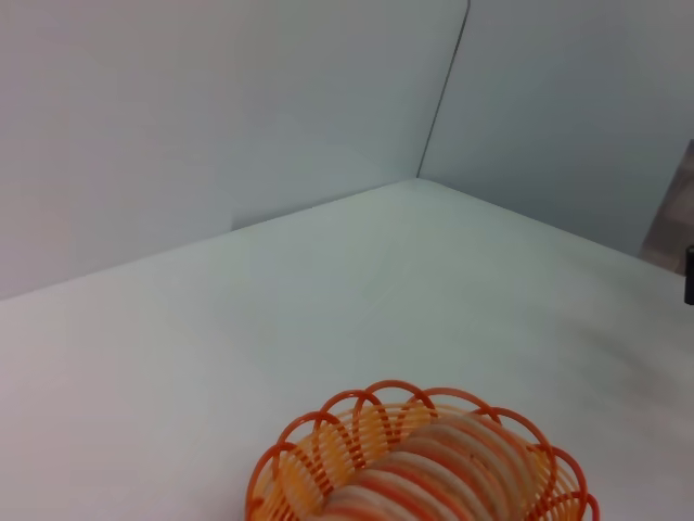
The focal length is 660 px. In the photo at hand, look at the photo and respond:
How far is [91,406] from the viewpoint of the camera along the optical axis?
344 mm

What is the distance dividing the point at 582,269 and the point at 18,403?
0.540m

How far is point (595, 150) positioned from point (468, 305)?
314mm

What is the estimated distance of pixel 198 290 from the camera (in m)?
0.474

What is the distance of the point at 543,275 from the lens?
646mm

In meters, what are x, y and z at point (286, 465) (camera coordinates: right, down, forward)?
(-0.023, 0.086, 0.284)

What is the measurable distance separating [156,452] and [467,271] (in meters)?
0.364

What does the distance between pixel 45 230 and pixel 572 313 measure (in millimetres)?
423

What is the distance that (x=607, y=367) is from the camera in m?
0.502

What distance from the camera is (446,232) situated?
692 mm

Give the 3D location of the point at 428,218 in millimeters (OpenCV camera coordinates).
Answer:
(98, -50, 723)

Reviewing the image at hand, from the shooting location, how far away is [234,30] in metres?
0.468

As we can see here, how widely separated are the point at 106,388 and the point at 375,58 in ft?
1.362

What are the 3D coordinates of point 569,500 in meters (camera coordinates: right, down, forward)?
(0.103, 0.106, 0.299)

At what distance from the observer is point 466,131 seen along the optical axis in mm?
805

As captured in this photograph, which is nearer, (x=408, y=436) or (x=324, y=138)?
(x=408, y=436)

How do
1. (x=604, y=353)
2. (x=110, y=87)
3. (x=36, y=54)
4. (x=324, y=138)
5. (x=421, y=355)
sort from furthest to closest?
(x=324, y=138) > (x=604, y=353) > (x=421, y=355) > (x=110, y=87) > (x=36, y=54)

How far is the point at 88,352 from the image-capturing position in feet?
1.260

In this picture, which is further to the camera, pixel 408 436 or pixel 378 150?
pixel 378 150

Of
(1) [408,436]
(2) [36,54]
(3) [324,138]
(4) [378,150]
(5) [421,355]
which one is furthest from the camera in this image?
(4) [378,150]

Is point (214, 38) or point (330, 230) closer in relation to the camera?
point (214, 38)

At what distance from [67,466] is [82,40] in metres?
0.230

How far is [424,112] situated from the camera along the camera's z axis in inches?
30.63
